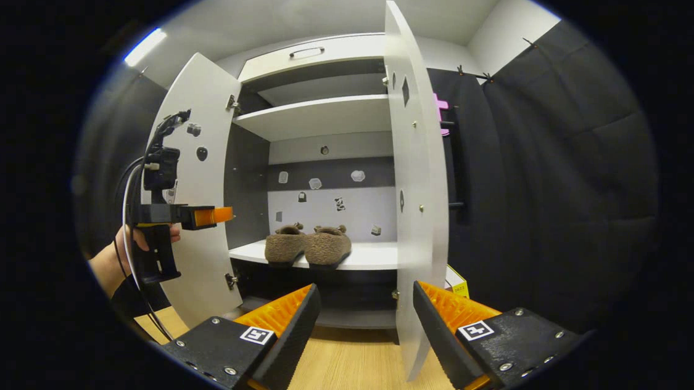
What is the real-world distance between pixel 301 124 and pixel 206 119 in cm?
32.2

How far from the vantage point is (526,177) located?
570mm

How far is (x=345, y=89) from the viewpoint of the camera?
62.2cm

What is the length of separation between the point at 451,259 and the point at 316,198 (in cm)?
65.6

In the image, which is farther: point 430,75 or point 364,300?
point 430,75

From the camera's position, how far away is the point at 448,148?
0.773 metres

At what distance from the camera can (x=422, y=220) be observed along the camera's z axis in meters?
0.192

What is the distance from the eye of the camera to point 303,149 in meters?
0.762

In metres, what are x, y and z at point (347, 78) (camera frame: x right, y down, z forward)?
(-0.008, -0.438, 0.545)

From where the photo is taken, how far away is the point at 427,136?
0.164 m

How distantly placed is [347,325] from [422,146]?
50.6 centimetres

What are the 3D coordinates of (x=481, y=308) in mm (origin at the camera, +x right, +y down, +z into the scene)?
(78, 78, 77)

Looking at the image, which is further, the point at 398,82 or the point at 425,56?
the point at 425,56

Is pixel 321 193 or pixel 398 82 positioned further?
pixel 321 193

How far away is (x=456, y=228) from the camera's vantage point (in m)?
0.744

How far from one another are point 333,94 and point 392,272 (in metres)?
0.797

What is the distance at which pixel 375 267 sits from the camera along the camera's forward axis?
1.362 ft
